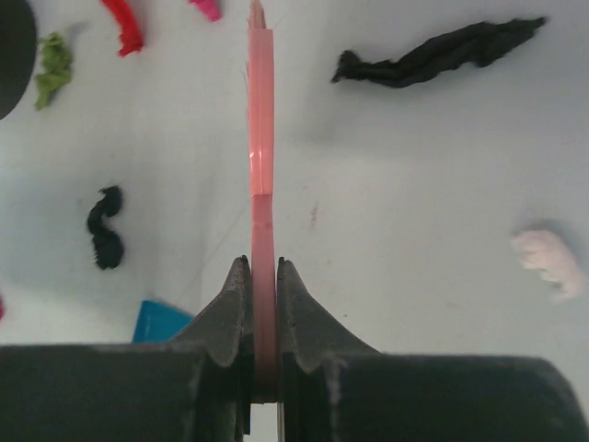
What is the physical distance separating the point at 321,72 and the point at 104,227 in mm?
275

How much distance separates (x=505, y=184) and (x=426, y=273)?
8.2 centimetres

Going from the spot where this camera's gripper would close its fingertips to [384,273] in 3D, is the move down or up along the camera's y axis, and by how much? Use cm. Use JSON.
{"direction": "down", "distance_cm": 2.3}

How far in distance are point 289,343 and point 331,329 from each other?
0.041 feet

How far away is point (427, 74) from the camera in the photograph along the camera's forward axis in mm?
294

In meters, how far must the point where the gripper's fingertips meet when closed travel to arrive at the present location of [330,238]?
0.183

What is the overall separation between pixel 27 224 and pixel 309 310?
503mm

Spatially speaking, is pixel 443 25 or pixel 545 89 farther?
pixel 443 25

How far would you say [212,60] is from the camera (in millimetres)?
378

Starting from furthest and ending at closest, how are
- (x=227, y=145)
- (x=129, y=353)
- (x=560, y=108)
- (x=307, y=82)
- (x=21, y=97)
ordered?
(x=21, y=97) → (x=227, y=145) → (x=307, y=82) → (x=560, y=108) → (x=129, y=353)

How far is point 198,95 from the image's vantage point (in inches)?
15.05

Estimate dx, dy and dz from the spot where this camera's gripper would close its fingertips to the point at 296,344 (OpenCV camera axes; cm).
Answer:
(1.1, 0.7, -7.3)

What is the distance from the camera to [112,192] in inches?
16.18

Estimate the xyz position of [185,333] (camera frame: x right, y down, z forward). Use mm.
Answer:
(-23, 24, 82)

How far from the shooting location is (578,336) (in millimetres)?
264

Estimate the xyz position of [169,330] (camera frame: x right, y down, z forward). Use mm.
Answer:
(-122, 106, 379)

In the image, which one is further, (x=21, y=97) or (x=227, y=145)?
(x=21, y=97)

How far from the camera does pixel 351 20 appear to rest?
0.329m

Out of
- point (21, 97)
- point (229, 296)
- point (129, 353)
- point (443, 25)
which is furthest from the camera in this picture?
point (21, 97)

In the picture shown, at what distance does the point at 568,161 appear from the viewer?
270mm

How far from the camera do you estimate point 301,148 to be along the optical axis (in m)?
0.340

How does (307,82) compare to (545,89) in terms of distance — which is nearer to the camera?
(545,89)

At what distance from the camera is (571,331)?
0.265 metres

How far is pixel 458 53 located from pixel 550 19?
0.201ft

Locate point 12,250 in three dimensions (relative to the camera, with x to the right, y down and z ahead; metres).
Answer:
(-0.359, 0.038, 0.479)

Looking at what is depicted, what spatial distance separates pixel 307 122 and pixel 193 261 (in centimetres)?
16.7

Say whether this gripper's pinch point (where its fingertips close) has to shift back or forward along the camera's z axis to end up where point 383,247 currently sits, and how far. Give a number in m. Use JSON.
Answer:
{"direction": "forward", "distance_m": 0.162}
